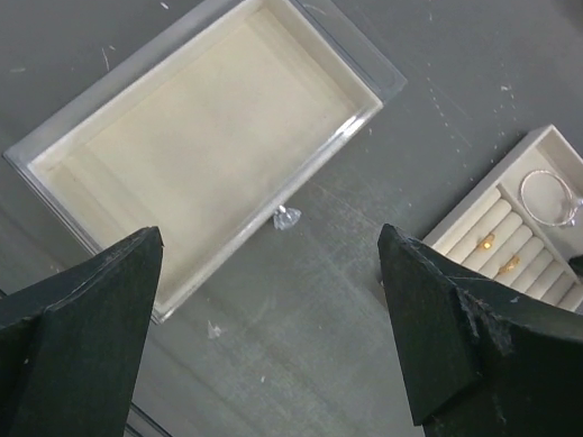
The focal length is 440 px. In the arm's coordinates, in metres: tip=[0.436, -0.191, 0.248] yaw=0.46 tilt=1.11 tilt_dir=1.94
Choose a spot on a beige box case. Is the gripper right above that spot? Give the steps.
Beige box case: at (203, 125)
Going straight down, the gripper lands at: (225, 266)
Offset right in the image ≈ -0.021 m
Offset up in the image ≈ 0.105 m
Image right, in the arm's axes = (cos(yaw), sin(yaw)) = (cos(0.46), sin(0.46)) = (0.896, 0.444)
Image up, in the arm's axes = (-sin(yaw), cos(yaw)) = (-0.444, 0.896)
Move = offset right · image right + offset up · image up = -0.021 · (0.896, 0.444) + 0.105 · (-0.444, 0.896) = (-0.065, 0.085) m
New position = tip + move = (0.436, -0.191) + (-0.065, 0.085) = (0.371, -0.106) m
Distance to move = √((-0.065)² + 0.085²) = 0.107 m
Lined up (within 0.02 m)? 0.107 ≥ 0.02, so no
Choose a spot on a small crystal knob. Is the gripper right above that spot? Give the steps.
Small crystal knob: at (287, 217)
Going straight down, the gripper lands at: (225, 266)
Offset right in the image ≈ 0.041 m
Offset up in the image ≈ 0.034 m
Image right, in the arm's axes = (cos(yaw), sin(yaw)) = (cos(0.46), sin(0.46)) = (0.896, 0.444)
Image up, in the arm's axes = (-sin(yaw), cos(yaw)) = (-0.444, 0.896)
Move = offset right · image right + offset up · image up = 0.041 · (0.896, 0.444) + 0.034 · (-0.444, 0.896) = (0.022, 0.049) m
New position = tip + move = (0.436, -0.191) + (0.022, 0.049) = (0.458, -0.142) m
Distance to move = √(0.022² + 0.049²) = 0.054 m
Lined up (within 0.02 m)? 0.054 ≥ 0.02, so no
